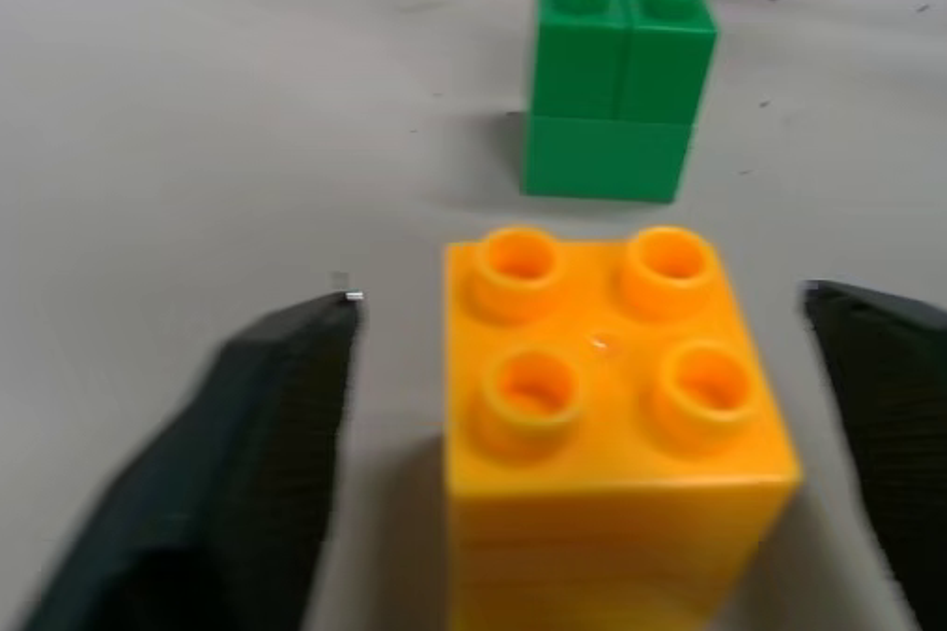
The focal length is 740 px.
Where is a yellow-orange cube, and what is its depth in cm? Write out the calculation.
Position in the image: (621, 463)
Edge pixels: (448, 439), (784, 428)
Apparent size = sqrt((784 - 448)^2 + (439 - 428)^2) = 336 px
Actual size: about 3.3 cm
Depth = focal length * actual size / apparent size = 740 * 3.3 / 336 = 7.3 cm
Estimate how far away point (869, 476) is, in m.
0.084
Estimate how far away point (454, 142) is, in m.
0.159
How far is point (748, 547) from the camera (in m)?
0.075
